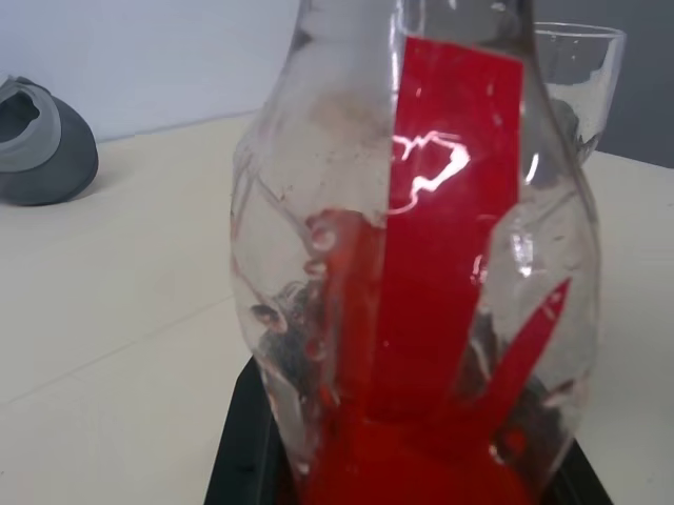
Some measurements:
Point [91, 153] vs point [72, 406]: is the first one farther from the camera? Format: JSON Answer: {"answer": true}
Between point [80, 147] and point [4, 433], what's closest to the camera? Format: JSON Answer: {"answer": "point [4, 433]"}
Looking at this photo, what's the depth of point [268, 425] (inches)? Format: JSON Answer: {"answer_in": 2.4}
